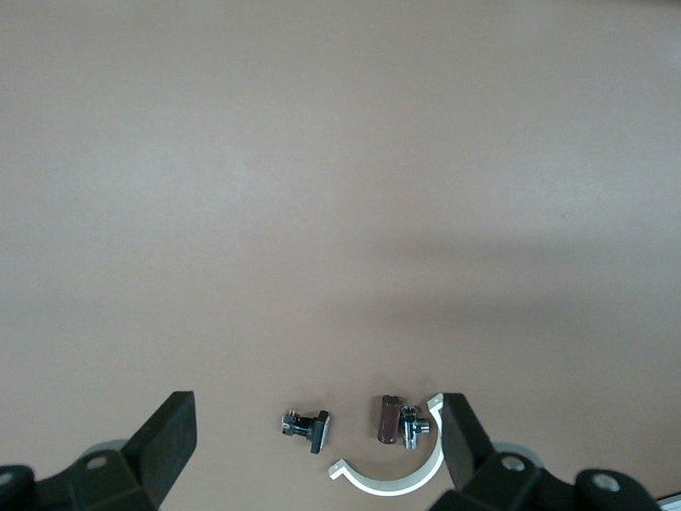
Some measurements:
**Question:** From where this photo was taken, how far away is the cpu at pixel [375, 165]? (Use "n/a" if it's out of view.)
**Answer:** n/a

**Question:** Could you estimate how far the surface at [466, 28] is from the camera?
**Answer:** 0.556 m

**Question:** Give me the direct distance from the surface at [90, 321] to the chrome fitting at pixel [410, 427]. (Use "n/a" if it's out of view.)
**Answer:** 0.478 m

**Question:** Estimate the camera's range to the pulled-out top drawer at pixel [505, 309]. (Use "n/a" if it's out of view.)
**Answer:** n/a

